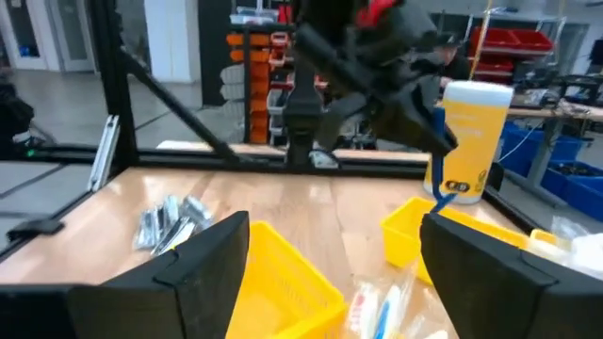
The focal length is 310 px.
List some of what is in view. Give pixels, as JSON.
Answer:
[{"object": "stick", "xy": [436, 174]}]

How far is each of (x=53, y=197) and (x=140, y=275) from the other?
2661 millimetres

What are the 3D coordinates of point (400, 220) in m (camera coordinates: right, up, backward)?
(0.137, -0.069, -0.429)

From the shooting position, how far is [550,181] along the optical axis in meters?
2.522

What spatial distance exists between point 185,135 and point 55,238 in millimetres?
2885

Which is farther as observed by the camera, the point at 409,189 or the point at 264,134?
the point at 264,134

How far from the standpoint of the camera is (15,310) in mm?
35

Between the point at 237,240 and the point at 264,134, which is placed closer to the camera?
the point at 237,240

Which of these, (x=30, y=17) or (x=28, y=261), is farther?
(x=30, y=17)

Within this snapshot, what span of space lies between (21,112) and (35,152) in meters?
0.082

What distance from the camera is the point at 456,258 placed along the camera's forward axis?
0.083 meters

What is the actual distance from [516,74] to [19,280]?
4332mm

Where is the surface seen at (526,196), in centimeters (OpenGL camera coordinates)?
(186.1, -20.7, -252.3)

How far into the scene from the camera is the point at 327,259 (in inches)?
15.91

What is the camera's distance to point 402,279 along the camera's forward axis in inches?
9.58

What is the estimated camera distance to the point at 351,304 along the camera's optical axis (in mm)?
257

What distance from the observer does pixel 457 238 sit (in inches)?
3.26

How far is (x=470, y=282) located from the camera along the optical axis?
0.254 ft
